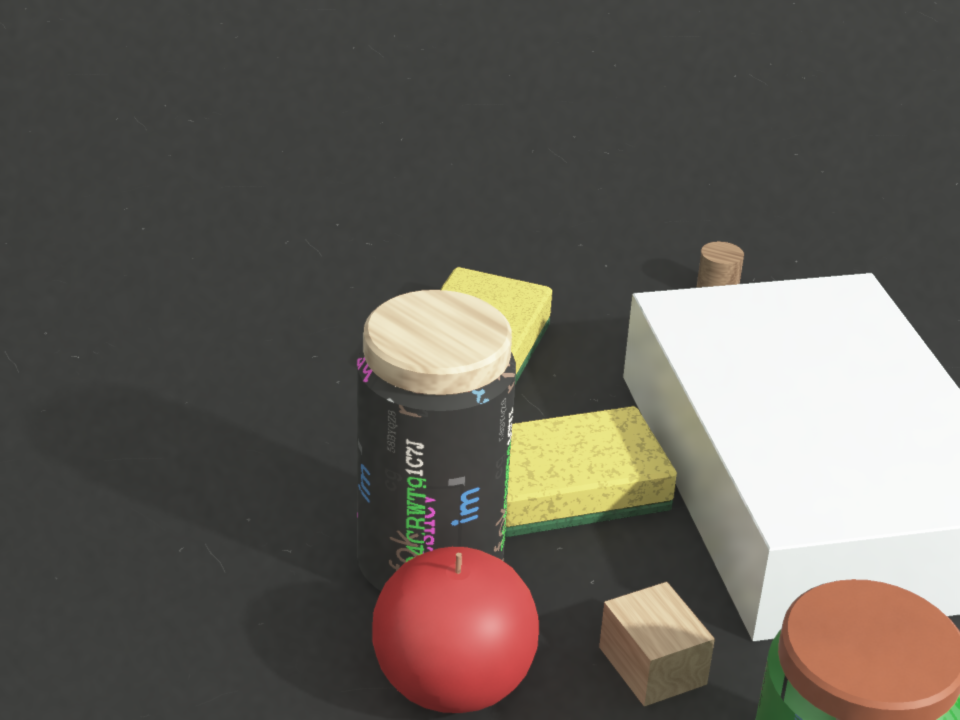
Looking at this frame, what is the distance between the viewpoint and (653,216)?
1161 mm

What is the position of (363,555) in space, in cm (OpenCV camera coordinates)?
(-5.7, 9.6, 83.8)

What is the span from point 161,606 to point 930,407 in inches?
16.00

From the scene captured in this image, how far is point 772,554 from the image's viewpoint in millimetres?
795

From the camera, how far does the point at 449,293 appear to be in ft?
2.64

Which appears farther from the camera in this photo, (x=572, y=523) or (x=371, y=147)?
(x=371, y=147)

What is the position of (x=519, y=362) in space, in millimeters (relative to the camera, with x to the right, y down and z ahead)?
(23, 1, 990)

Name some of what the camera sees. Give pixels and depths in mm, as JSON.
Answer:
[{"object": "jar", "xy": [432, 429], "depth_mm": 769}, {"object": "cylinder", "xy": [720, 265], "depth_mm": 1056}]

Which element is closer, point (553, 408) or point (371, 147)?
point (553, 408)

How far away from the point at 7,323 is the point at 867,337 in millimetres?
504

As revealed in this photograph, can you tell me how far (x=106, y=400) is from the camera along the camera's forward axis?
96.4 cm

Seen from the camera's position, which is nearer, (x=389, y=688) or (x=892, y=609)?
(x=892, y=609)

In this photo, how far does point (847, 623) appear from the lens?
0.69m

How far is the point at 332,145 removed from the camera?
1225 millimetres

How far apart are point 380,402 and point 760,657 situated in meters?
0.22

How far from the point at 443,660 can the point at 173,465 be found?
0.24 metres

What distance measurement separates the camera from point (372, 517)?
815mm

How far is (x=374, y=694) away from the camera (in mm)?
788
